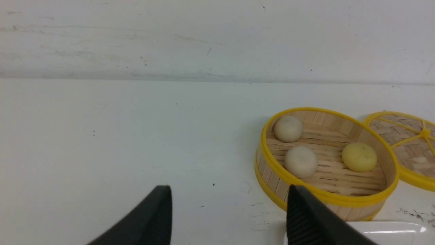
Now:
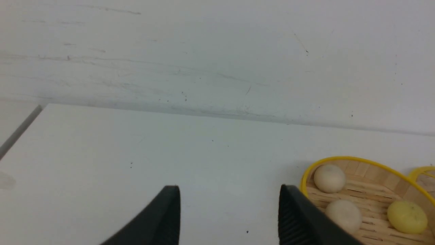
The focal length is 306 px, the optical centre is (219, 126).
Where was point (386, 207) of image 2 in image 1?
[341, 151]
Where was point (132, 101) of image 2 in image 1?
[89, 70]
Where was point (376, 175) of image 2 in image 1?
[332, 122]
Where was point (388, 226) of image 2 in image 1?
[343, 167]
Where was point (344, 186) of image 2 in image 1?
[302, 135]
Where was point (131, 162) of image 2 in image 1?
[93, 131]
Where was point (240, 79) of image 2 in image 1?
[199, 40]
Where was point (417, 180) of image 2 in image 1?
[370, 125]
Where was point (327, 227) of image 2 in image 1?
on the gripper
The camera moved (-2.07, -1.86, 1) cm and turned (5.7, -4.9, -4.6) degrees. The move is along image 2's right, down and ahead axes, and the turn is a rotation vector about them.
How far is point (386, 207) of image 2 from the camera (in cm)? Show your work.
Same point in image 1: (341, 151)
Lens distortion: small
With the camera's turn undone = (341, 151) rotated by (-5.7, 4.9, 4.6) degrees = (371, 195)
Shift in x = 371 - 386 = -15 px
Pixels from centre = 371 - 219 = 152 px
Depth = (focal length · move right - pixels from centre · move ahead) / shift = (306 · (-2.07) - 152 · 1) / (-15) = (-633.42 - 152) / (-15) = -785.42 / (-15) = 52.4 cm
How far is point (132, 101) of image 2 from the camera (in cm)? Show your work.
Same point in image 1: (89, 70)
Lens distortion: small
With the camera's turn undone = (89, 70) rotated by (-5.7, 4.9, 4.6) degrees = (124, 94)
Shift in x = 124 - 132 = -8 px, too small to triangulate
Estimated depth ≈ 76.3 cm
